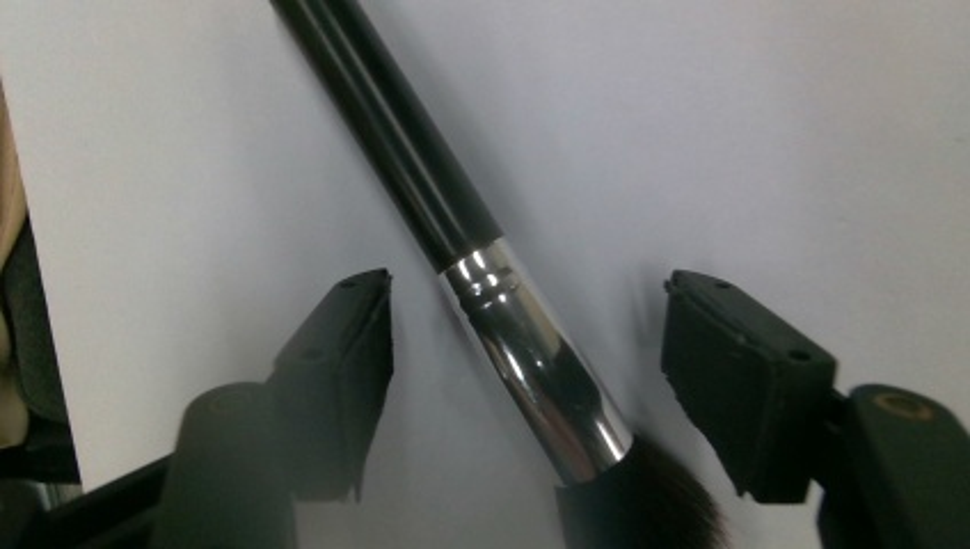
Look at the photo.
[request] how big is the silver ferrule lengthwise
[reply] 5.1 centimeters.
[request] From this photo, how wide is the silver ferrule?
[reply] 1.6 centimeters.
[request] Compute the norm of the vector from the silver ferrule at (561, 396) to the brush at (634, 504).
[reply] 2.5 centimeters.
